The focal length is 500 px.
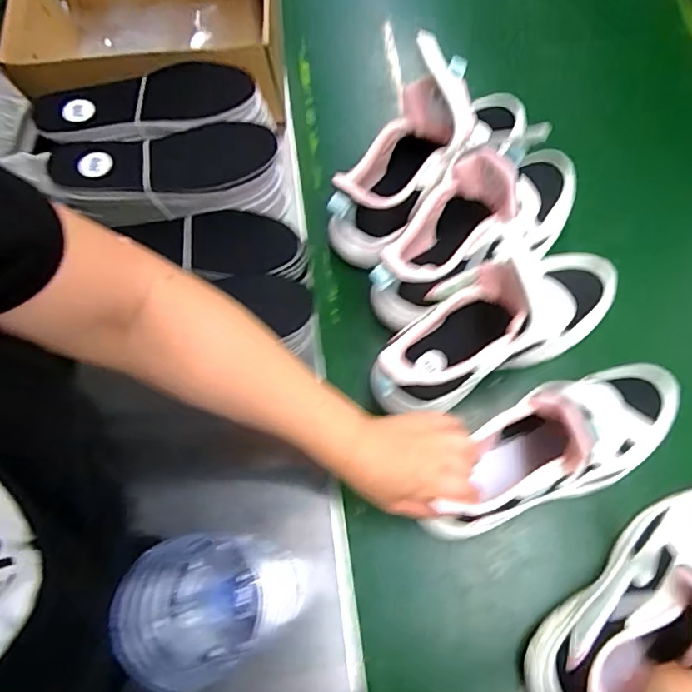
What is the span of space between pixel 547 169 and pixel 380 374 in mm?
321

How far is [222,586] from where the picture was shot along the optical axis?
43.9 cm

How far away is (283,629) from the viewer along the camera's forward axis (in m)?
0.438

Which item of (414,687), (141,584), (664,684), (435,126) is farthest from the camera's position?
(435,126)

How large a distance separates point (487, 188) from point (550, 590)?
385 mm

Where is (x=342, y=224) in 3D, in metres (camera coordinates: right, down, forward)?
(0.001, -0.125, 0.537)

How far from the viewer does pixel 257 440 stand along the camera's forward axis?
0.666m

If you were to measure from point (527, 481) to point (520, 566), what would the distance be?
11.6 cm

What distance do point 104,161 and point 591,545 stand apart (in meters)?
0.591

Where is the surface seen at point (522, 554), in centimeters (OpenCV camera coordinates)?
(16.9, 19.9, 44.9)

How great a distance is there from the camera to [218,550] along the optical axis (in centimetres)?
45.1

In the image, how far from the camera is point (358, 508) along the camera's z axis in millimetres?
487

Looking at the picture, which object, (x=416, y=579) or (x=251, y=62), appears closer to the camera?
(x=416, y=579)

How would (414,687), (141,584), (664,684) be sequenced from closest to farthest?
(664,684), (141,584), (414,687)

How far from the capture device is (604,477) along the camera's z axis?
0.424 meters

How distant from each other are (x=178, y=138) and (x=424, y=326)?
311mm

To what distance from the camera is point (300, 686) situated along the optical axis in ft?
1.319

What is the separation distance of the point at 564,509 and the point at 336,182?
15.14 inches

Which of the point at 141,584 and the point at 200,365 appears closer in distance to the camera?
the point at 200,365

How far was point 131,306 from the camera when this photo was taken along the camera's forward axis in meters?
0.313

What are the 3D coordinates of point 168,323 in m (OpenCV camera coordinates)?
(-0.104, -0.012, 0.326)

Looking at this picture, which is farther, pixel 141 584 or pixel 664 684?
pixel 141 584

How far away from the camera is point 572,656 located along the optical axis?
340 millimetres
